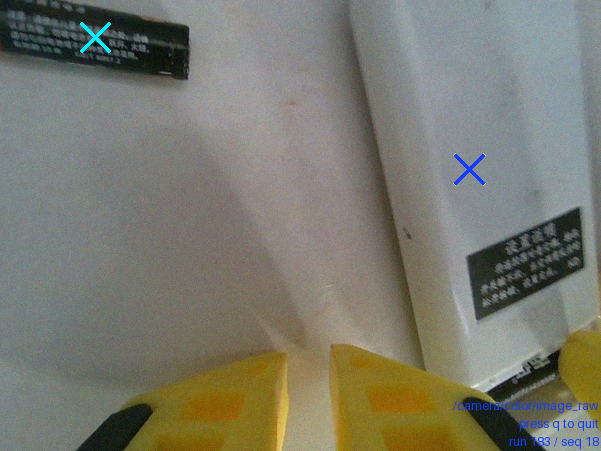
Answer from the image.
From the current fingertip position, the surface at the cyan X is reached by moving 3.7 cm to the left, 7.4 cm up and 0.1 cm forward.
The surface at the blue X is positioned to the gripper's right.
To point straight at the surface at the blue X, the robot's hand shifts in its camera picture up.
